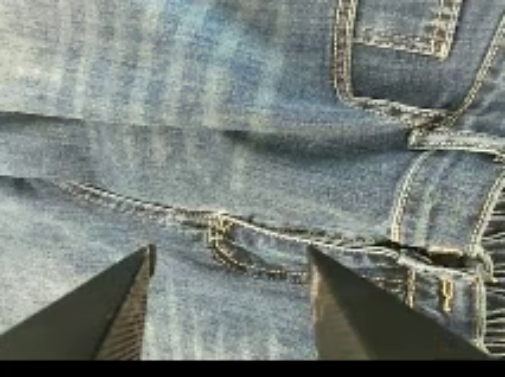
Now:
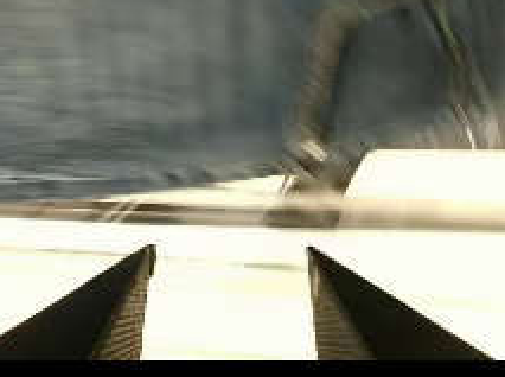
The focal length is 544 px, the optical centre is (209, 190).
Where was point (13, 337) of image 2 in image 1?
on the gripper
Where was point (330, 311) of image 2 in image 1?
on the gripper
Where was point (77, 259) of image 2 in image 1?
out of view
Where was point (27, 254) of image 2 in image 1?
out of view
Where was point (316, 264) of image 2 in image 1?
on the gripper
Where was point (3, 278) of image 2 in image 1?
out of view
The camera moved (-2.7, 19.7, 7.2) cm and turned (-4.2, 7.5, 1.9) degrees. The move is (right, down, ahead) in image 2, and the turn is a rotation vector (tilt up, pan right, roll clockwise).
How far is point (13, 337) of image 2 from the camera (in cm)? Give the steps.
Match in image 1: it moves with the camera, so can't triangulate
Estimated depth ≈ 10.7 cm
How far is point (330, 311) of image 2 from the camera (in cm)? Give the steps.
Match in image 1: it moves with the camera, so can't triangulate
Estimated depth ≈ 12.5 cm
